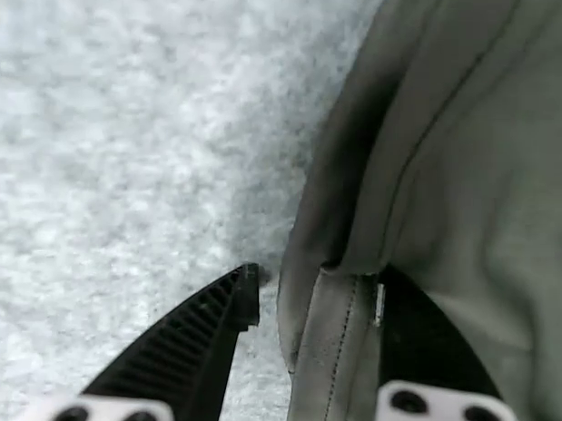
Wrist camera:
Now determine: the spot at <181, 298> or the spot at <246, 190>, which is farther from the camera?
the spot at <181, 298>
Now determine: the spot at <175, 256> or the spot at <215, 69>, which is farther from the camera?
the spot at <175, 256>
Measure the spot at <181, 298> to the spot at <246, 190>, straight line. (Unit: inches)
1.8 in
